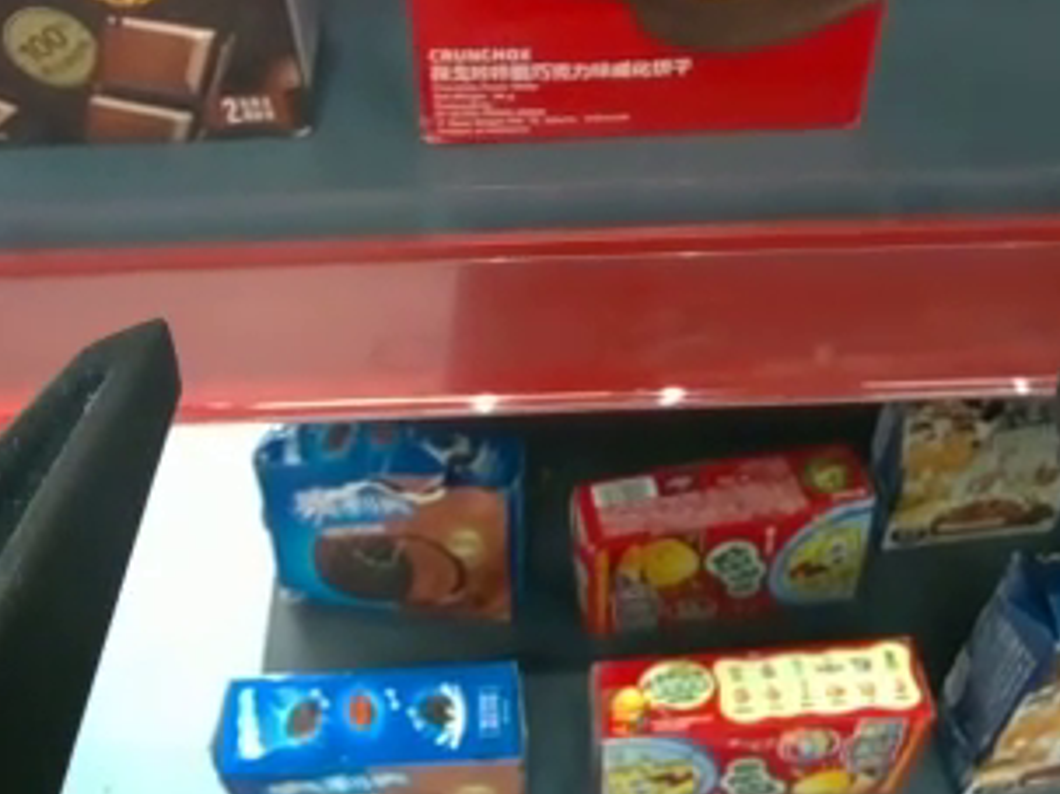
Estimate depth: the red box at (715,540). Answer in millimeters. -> Depth: 576 millimeters.
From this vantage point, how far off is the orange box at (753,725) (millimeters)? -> Maybe 503 millimeters.
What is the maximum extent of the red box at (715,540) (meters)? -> 0.152 meters or so.
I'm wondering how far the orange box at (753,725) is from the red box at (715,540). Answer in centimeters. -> About 10.5 centimeters.
